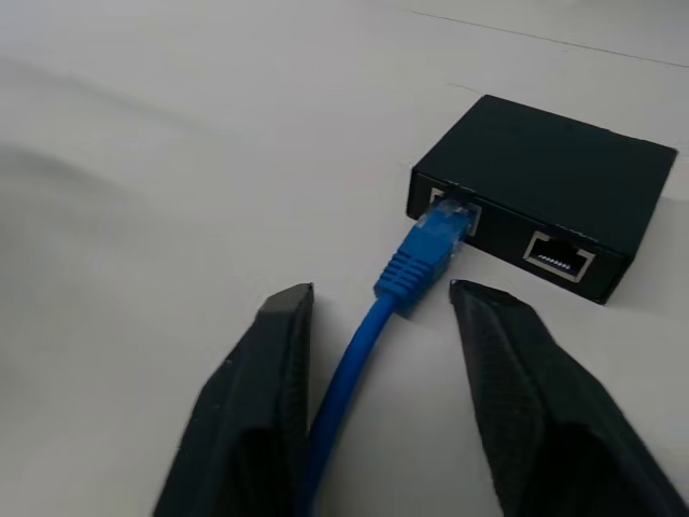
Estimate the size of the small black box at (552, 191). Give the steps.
Real size ≈ 5.8 cm
Edges: (437, 144), (645, 230)
Apparent size = √((645 - 437)² + (230 - 144)²) = 225 px
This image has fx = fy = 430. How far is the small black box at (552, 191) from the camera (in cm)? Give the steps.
Distance = focal length × real size / apparent size = 430 × 5.8 / 225 = 11.1 cm
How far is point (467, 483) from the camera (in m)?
0.081
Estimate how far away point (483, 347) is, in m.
0.077
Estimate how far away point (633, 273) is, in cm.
11.5
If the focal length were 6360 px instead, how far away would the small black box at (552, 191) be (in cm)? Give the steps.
Distance = focal length × real size / apparent size = 6360 × 5.8 / 225 = 163.9 cm
